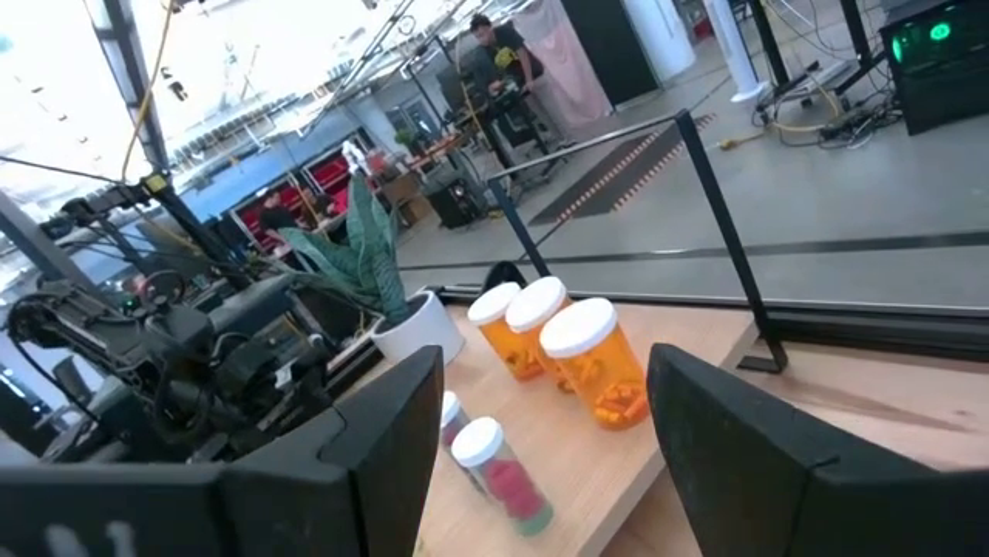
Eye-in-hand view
I need the width of the small orange bottle at (581, 339).
(a) 7.4 cm (b) 3.7 cm
(b) 3.7 cm
Could you tell me how far apart the round white cap at (489, 308) and the small orange bottle at (581, 339) really are?
(a) 7.8 cm (b) 5.0 cm (c) 3.2 cm (d) 12.2 cm
(d) 12.2 cm
Could you tell me how long the small orange bottle at (581, 339) is in the real world?
(a) 15.0 cm (b) 7.7 cm
(b) 7.7 cm
Find the depth of the small orange bottle at (581, 339).
(a) 6.7 cm (b) 26.9 cm (c) 13.4 cm
(b) 26.9 cm
Report the depth value at the round white cap at (489, 308).
(a) 21.4 cm (b) 37.9 cm
(b) 37.9 cm
